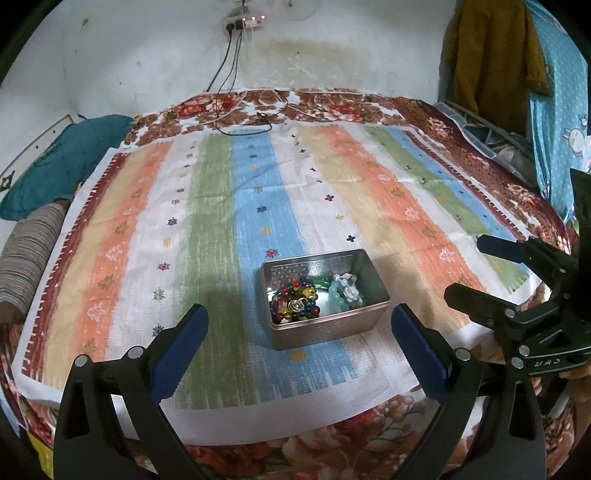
Seen from the camera, the spot at pixel (x=262, y=252) lies at a depth of 15 inches.
Seen from the camera, the spot at pixel (x=435, y=89) lies at a depth of 39 inches.
Seen from the camera, the spot at pixel (x=232, y=388) lies at a depth of 8 inches.
Seen from the camera, the spot at pixel (x=222, y=140) lies at a depth of 26 inches.
